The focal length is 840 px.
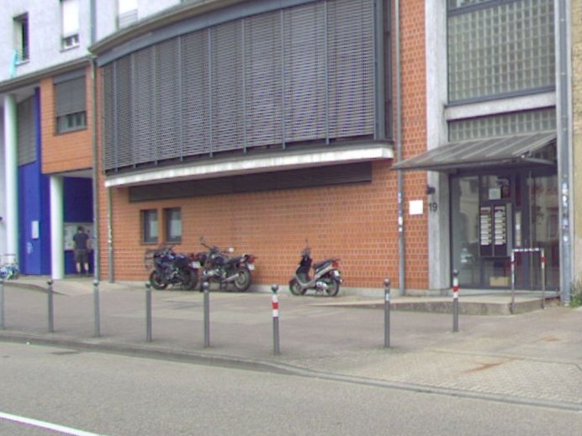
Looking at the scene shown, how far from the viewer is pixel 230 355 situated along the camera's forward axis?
11729 millimetres

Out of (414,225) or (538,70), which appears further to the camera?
(414,225)

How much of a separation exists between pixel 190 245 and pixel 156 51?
5.33 meters

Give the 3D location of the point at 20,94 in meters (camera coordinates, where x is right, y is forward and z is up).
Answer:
(-10.03, 35.69, 4.62)

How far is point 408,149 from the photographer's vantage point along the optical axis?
18.6 m

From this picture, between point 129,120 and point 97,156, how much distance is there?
11.6 ft

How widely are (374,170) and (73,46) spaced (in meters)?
15.1

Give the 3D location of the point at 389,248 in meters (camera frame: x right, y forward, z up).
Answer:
(2.24, 18.95, -0.67)

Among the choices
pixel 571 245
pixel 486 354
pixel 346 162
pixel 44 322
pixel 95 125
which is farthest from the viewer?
pixel 95 125

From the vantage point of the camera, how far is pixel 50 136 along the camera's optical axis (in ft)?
104

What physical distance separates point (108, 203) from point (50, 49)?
674 centimetres

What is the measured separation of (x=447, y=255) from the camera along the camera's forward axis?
707 inches

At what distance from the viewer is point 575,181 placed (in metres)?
15.1

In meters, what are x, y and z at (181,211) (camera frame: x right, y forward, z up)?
(-3.00, 25.48, 0.19)

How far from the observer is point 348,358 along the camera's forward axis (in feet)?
35.3

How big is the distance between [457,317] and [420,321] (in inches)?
30.2

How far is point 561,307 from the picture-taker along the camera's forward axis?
14256 millimetres

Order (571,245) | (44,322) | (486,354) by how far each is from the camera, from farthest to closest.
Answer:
(44,322), (571,245), (486,354)

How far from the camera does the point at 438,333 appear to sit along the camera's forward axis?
12159 mm

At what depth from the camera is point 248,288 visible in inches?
908

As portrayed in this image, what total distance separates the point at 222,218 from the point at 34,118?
1268 centimetres

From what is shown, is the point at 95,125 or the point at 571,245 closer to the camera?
the point at 571,245

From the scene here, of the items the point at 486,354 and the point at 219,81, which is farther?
the point at 219,81
